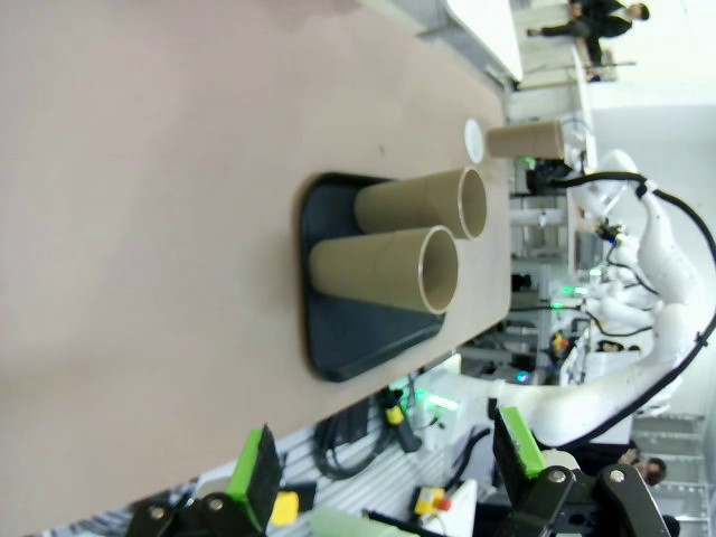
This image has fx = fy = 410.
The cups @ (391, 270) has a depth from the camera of 15 in.
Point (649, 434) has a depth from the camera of 137 in.
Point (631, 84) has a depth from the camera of 106 in.
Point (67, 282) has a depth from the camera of 10 in.
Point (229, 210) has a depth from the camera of 15 in.
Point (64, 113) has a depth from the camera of 10 in.
